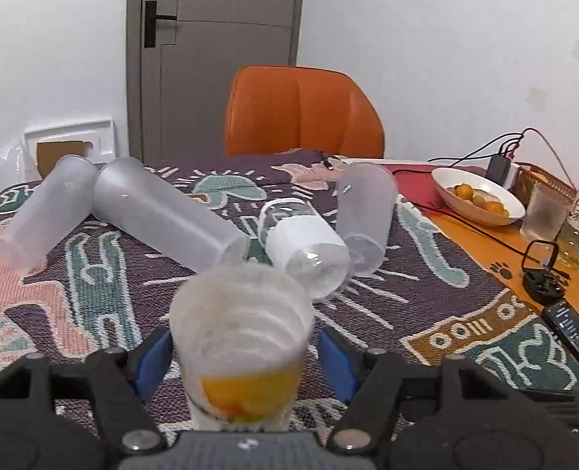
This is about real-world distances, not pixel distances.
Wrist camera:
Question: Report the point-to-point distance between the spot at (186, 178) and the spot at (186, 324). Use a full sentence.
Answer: As the crow flies, the spot at (186, 178) to the spot at (186, 324) is 433 millimetres.

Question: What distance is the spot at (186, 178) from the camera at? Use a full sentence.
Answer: The spot at (186, 178) sits 532 millimetres from the camera.

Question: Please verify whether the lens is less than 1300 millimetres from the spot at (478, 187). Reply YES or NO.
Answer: YES.

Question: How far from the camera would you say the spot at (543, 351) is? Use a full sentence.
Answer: In camera coordinates, the spot at (543, 351) has a depth of 297 millimetres.

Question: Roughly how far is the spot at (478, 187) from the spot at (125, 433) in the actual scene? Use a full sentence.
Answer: A string stretched from the spot at (478, 187) to the spot at (125, 433) would measure 736 millimetres.

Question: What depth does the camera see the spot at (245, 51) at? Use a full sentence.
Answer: Measured from the camera, the spot at (245, 51) is 1600 millimetres away.

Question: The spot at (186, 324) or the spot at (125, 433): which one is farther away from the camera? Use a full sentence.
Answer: Of the spot at (186, 324) and the spot at (125, 433), the one sitting further away is the spot at (186, 324).

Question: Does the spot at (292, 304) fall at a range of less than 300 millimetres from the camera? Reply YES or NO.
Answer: YES.

